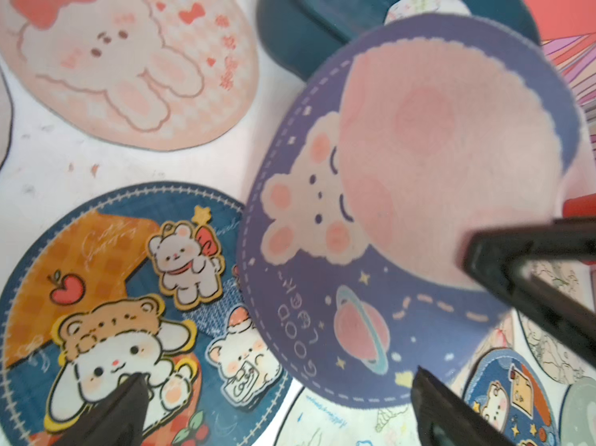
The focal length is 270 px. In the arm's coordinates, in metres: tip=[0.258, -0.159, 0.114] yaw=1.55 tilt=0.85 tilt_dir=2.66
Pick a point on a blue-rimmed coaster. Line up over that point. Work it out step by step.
Blue-rimmed coaster: pixel (124, 315)
Spot straight below the gripper: (210, 353)
Offset right in the image ≈ -0.053 m
Offset up in the image ≈ 0.023 m
Image right, in the arm's axes = (cos(yaw), sin(yaw)) = (cos(1.55), sin(1.55)) = (0.021, 1.000)
Image up, in the arm's axes = (-sin(yaw), cos(yaw)) = (-1.000, 0.021)
Move = offset right × image right + offset up × image up = -0.053 × (0.021, 1.000) + 0.023 × (-1.000, 0.021) = (-0.024, -0.053) m
New position = tip + move = (0.258, -0.159) + (-0.024, -0.053) = (0.234, -0.212) m
Length of the move = √((-0.024)² + (-0.053)²) = 0.058 m
Lined up before the move (within 0.02 m)? 0.058 ≥ 0.02, so no
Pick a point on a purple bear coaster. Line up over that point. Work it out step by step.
Purple bear coaster: pixel (368, 249)
Spot straight below the gripper: (210, 353)
Offset right in the image ≈ 0.048 m
Offset up in the image ≈ 0.051 m
Image right, in the arm's axes = (cos(yaw), sin(yaw)) = (cos(1.55), sin(1.55)) = (0.021, 1.000)
Image up, in the arm's axes = (-sin(yaw), cos(yaw)) = (-1.000, 0.021)
Move = offset right × image right + offset up × image up = 0.048 × (0.021, 1.000) + 0.051 × (-1.000, 0.021) = (-0.050, 0.049) m
New position = tip + move = (0.258, -0.159) + (-0.050, 0.049) = (0.208, -0.110) m
Length of the move = √((-0.050)² + 0.049²) = 0.070 m
Lined up before the move (within 0.02 m)? 0.070 ≥ 0.02, so no
